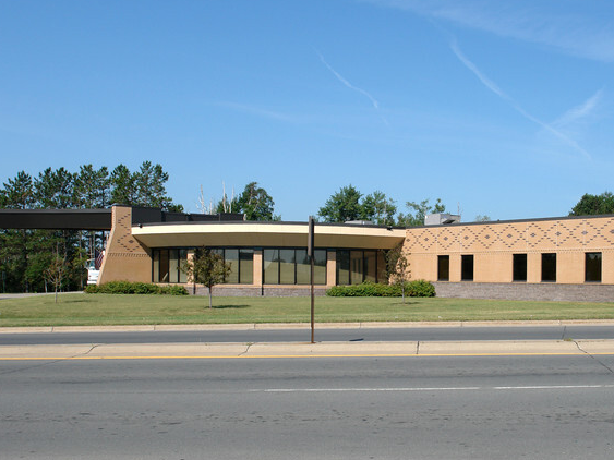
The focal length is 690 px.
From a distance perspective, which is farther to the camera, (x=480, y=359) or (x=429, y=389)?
(x=480, y=359)

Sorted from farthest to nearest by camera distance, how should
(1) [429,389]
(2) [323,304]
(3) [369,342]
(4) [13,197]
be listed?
(4) [13,197]
(2) [323,304]
(3) [369,342]
(1) [429,389]

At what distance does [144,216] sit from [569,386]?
130ft

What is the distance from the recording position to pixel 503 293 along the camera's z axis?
37604 mm

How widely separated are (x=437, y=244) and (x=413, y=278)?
284 cm

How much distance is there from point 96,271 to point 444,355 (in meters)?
38.2

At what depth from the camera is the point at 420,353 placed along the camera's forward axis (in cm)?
1406

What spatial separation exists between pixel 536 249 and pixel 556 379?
27357 millimetres

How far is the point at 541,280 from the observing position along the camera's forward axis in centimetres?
3624

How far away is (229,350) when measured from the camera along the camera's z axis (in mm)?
15135

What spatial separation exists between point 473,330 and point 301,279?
83.7ft

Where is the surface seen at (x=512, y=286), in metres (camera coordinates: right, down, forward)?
(11.43, 3.13, 37.31)

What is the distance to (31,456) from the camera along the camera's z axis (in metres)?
7.13

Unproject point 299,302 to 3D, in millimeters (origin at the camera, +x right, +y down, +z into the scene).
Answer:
(-371, 3736, 35185)

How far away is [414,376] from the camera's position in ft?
37.0

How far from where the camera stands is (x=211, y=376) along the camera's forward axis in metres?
11.9

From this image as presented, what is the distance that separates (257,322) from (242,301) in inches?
622

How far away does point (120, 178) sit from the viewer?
81.6 m

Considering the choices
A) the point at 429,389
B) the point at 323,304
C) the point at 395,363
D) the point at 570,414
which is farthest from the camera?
the point at 323,304

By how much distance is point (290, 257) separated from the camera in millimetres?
43804

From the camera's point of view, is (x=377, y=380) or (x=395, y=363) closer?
(x=377, y=380)

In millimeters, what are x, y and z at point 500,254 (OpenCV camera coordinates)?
(10981, 1395, 38208)

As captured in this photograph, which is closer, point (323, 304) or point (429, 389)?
point (429, 389)
